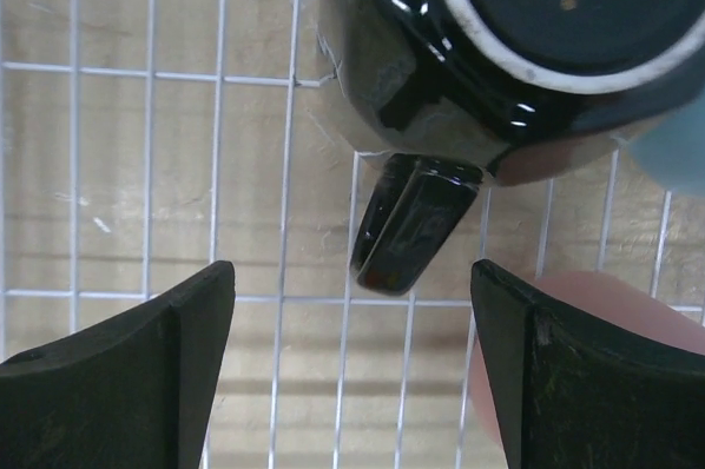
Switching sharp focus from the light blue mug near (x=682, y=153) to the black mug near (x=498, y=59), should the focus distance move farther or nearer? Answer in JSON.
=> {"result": "nearer"}
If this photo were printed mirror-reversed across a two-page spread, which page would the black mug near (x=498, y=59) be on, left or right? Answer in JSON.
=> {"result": "left"}
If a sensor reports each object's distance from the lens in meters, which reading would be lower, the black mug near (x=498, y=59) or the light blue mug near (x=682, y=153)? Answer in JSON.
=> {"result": "the black mug"}
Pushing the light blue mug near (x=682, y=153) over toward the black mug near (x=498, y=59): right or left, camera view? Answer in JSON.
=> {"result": "left"}
